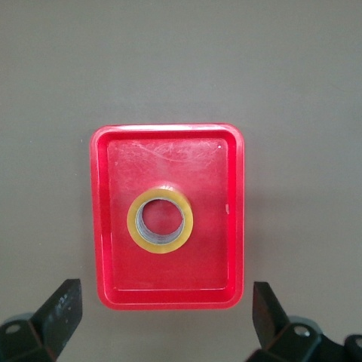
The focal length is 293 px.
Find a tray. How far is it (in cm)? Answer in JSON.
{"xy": [210, 264], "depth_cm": 54.9}
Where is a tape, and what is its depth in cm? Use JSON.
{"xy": [161, 247], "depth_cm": 49.7}
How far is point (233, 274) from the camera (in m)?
0.54
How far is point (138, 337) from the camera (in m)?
0.57
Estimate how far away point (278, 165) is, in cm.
53.0
